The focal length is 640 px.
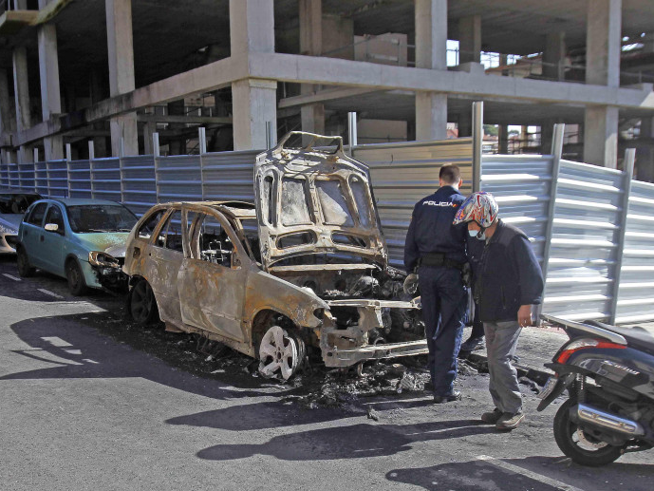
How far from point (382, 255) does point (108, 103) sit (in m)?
16.7

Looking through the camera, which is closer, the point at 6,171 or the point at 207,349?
the point at 207,349

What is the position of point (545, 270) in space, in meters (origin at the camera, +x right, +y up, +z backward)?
(2.68, -0.31, -8.01)

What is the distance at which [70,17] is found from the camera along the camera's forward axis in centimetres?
2570

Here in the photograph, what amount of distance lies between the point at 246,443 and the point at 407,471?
1.20m

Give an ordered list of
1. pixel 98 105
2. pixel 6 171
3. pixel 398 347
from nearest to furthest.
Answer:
pixel 398 347 < pixel 98 105 < pixel 6 171

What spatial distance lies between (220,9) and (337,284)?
20429mm

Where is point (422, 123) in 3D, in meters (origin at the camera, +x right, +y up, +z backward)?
(2.81, 3.57, -19.06)

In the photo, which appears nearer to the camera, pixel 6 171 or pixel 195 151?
pixel 6 171

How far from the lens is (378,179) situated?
9.11 meters

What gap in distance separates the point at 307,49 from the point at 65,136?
42.3 ft

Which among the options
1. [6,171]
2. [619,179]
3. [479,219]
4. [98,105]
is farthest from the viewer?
[6,171]

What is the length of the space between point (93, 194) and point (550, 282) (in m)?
13.7

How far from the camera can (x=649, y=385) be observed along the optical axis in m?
4.25

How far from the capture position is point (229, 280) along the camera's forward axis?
21.6 feet

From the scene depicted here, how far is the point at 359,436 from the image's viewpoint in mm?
4907

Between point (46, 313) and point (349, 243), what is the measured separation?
15.3ft

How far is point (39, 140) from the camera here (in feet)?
96.2

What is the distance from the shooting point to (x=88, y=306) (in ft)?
31.8

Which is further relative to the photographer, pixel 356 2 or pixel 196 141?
pixel 196 141

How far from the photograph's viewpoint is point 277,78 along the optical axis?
49.6ft

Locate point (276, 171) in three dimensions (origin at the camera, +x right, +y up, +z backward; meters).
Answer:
(-0.55, 0.81, -7.04)

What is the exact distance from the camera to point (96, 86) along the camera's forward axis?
126 feet
